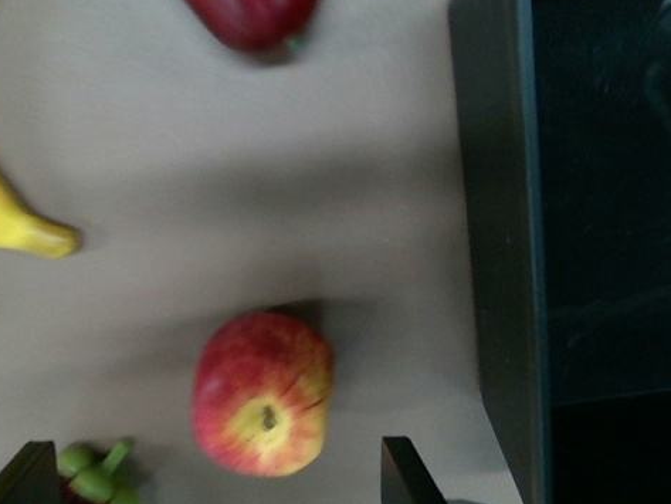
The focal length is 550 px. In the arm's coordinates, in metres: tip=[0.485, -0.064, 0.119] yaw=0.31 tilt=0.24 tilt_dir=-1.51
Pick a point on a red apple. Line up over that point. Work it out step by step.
Red apple: at (267, 365)
Spot straight below the gripper: (251, 286)
Gap right in the image ≈ 0.010 m
Gap up in the image ≈ -0.015 m
Image right, in the arm's axes = (cos(yaw), sin(yaw)) = (cos(0.31), sin(0.31)) = (0.952, 0.305)
Image up, in the arm's axes = (-sin(yaw), cos(yaw)) = (-0.305, 0.952)
Move = gap right * image right + gap up * image up = 0.010 * (0.952, 0.305) + (-0.015) * (-0.305, 0.952) = (0.014, -0.011) m
New position = tip + move = (0.485, -0.064) + (0.014, -0.011) = (0.499, -0.075) m
Length of the move = sqrt(0.014^2 + (-0.011)^2) = 0.018 m
Already lined up (within 0.02 m)? 0.018 < 0.02, so yes
